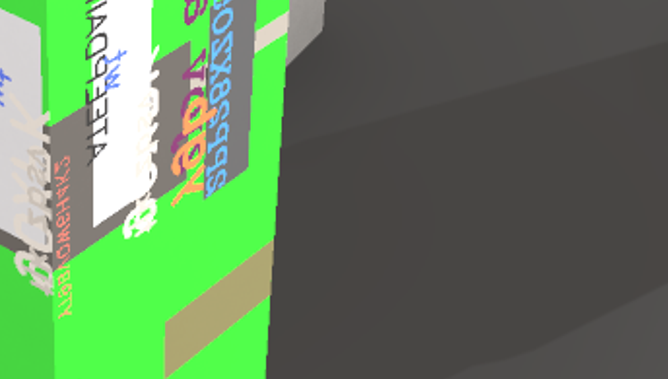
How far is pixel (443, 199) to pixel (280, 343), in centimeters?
8.0 cm
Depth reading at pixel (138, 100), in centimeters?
29.4 cm
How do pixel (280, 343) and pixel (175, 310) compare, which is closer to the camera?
pixel (175, 310)
